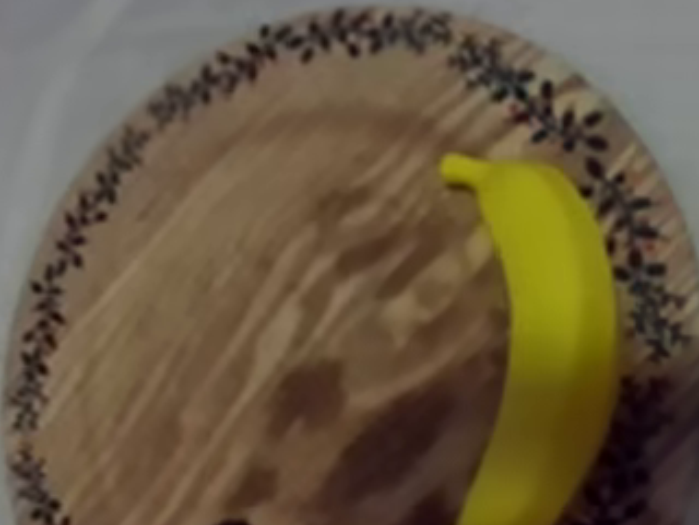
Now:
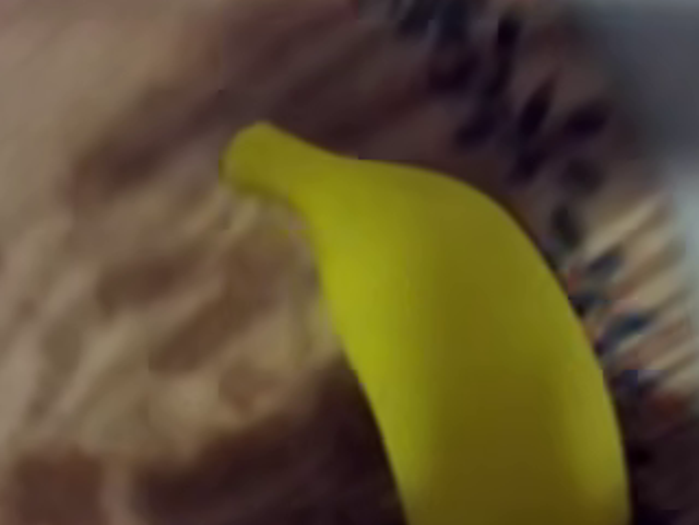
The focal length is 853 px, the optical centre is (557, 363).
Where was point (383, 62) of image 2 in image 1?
[486, 114]
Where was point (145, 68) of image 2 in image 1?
[355, 145]
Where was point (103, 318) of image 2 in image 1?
[342, 278]
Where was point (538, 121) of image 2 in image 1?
[569, 122]
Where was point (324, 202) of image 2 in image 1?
[467, 169]
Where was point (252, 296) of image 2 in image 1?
[431, 246]
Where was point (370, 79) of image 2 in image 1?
[481, 123]
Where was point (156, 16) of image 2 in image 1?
[358, 118]
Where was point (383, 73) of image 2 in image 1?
[487, 119]
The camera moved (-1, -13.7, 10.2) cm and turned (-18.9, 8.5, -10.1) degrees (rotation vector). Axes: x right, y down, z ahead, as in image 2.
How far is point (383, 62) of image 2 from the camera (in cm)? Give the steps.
In image 1: (486, 114)
Lens distortion: too large to triangulate
Depth by eye ≈ 15.4 cm
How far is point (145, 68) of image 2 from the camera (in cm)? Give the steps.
In image 1: (355, 145)
Lens distortion: too large to triangulate
Depth by eye ≈ 15.9 cm
